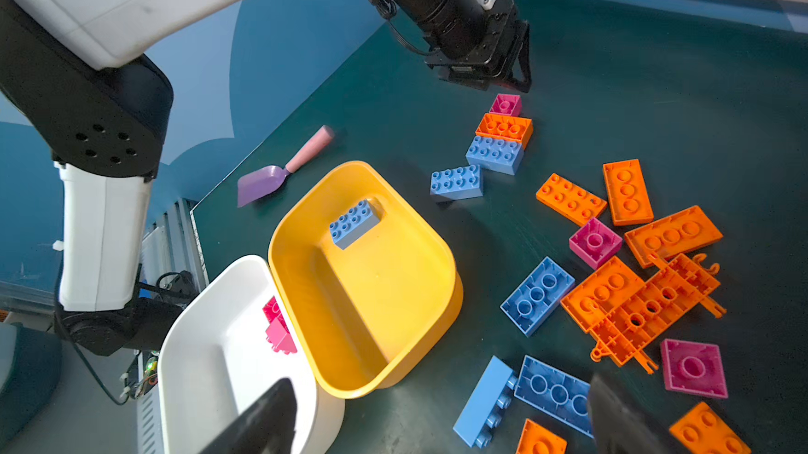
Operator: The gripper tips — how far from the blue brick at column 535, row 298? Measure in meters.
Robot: I estimate 0.221 m.
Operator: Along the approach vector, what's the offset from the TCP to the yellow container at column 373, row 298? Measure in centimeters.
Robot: 22.7 cm or so.
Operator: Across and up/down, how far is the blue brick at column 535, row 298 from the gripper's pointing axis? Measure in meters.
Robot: You'd move 0.098 m right and 0.108 m down.
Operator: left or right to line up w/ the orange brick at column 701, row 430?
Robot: Right, that's it.
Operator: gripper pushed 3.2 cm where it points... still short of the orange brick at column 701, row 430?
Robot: yes
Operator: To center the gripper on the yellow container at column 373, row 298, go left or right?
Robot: Looks like left.
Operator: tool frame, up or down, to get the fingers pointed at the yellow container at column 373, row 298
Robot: You'd move down.
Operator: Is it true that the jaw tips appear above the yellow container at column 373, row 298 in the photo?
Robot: No.
